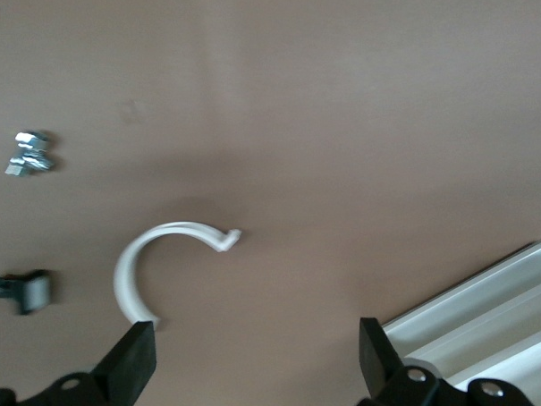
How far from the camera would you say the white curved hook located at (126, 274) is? 44.8 cm
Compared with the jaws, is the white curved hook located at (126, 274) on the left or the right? left
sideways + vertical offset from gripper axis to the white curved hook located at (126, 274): 19.1 cm left / 6.5 cm down
